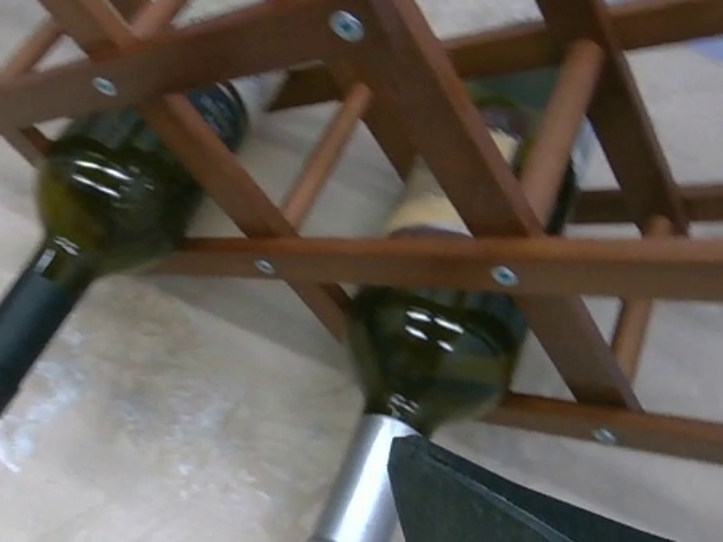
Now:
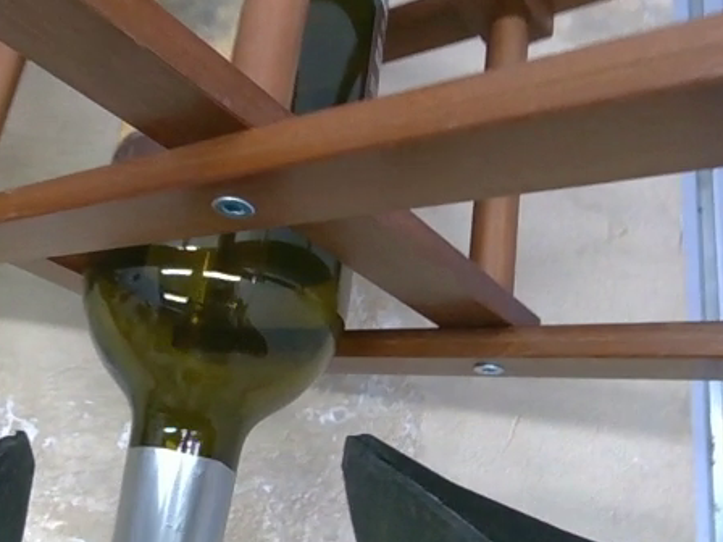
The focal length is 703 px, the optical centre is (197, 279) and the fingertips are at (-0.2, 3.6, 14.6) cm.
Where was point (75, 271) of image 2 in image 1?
[332, 302]
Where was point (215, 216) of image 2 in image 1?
[488, 279]
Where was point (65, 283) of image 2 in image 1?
[316, 309]
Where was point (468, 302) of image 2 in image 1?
[605, 386]
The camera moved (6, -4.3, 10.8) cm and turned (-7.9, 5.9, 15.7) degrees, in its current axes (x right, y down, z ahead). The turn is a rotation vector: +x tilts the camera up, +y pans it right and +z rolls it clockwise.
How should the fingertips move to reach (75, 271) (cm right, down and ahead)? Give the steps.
In image 1: (332, 302)
Lens distortion: small
With the camera's turn undone = (332, 302) rotated by (7.9, -5.9, -15.7) degrees = (248, 179)
Disparity in x = 248 − 75 = 173 px
Pixels from centre = 248 − 197 = 51 px
Depth = (focal length × move right − pixels from centre × move ahead) ÷ disparity = (703 × 6 − 51 × 10.8) ÷ 173 = (4218 − 550.8) ÷ 173 = 3667.2 ÷ 173 = 21.2 cm
Right of the camera = (x − centre x) × depth ÷ focal length = (75 − 197) × 21.2 ÷ 703 = -3.7 cm
Down from the camera = (y − centre y) × depth ÷ focal length = (271 − 279) × 21.2 ÷ 703 = -0.2 cm
Offset = (right, down, depth) − fingertips = (-3.7, -0.2, 21.2) − (-0.2, 3.6, 14.6) = (-3.5, -3.8, 6.6) cm
Between the fingers? no
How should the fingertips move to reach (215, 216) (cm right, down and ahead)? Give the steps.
In image 1: (488, 279)
Lens distortion: small
With the camera's turn undone = (488, 279) rotated by (7.9, -5.9, -15.7) degrees = (388, 116)
Disparity in x = 388 − 215 = 173 px
Pixels from centre = 388 − 197 = 191 px
Depth = (focal length × move right − pixels from centre × move ahead) ÷ disparity = (703 × 6 − 191 × 10.8) ÷ 173 = (4218 − 2062.8) ÷ 173 = 2155.2 ÷ 173 = 12.5 cm
Right of the camera = (x − centre x) × depth ÷ focal length = (215 − 197) × 12.5 ÷ 703 = 0.3 cm
Down from the camera = (y − centre y) × depth ÷ focal length = (216 − 279) × 12.5 ÷ 703 = -1.1 cm
Offset = (right, down, depth) − fingertips = (0.3, -1.1, 12.5) − (-0.2, 3.6, 14.6) = (0.5, -4.7, -2.1) cm
Between the fingers? no
